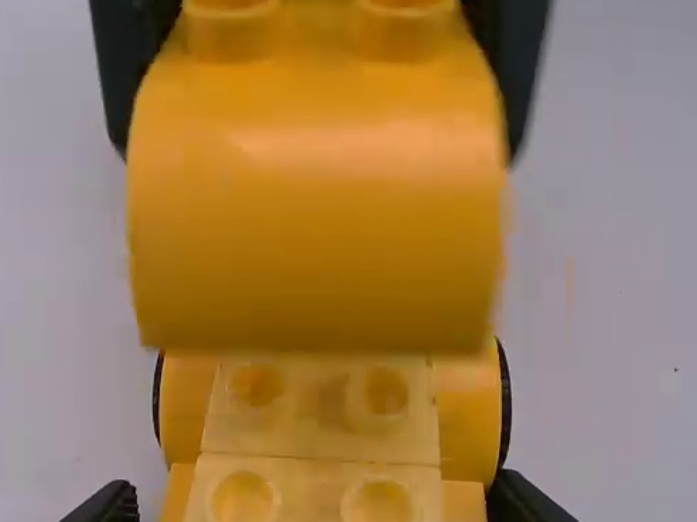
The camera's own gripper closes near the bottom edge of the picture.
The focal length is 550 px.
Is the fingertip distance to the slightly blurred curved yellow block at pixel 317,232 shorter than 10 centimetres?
Yes
